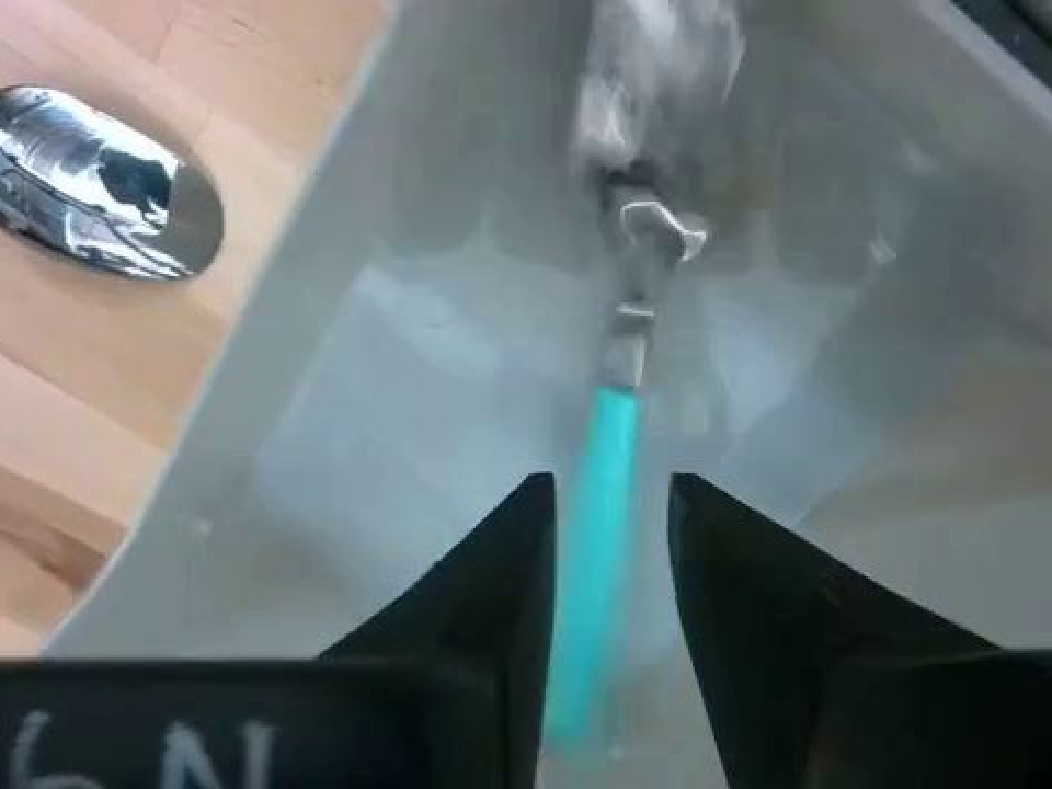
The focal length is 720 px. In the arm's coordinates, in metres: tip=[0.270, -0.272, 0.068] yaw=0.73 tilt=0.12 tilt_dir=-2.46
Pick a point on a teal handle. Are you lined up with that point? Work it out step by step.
Teal handle: at (595, 538)
Spot straight below the gripper: (634, 375)
Error right in the picture ≈ -0.008 m
Error up in the picture ≈ -0.041 m
Picture right, in the arm's axes = (cos(yaw), sin(yaw)) = (cos(0.73), sin(0.73)) = (0.745, 0.667)
Picture up, in the arm's axes = (-sin(yaw), cos(yaw)) = (-0.667, 0.745)
Move = error right · picture right + error up · picture up = -0.008 · (0.745, 0.667) + (-0.041) · (-0.667, 0.745) = (0.021, -0.036) m
Goal = tip + move = (0.270, -0.272) + (0.021, -0.036) = (0.291, -0.308) m
Length of the move = √(0.021² + (-0.036)²) = 0.042 m
Lined up (within 0.02 m)? 0.042 ≥ 0.02, so no
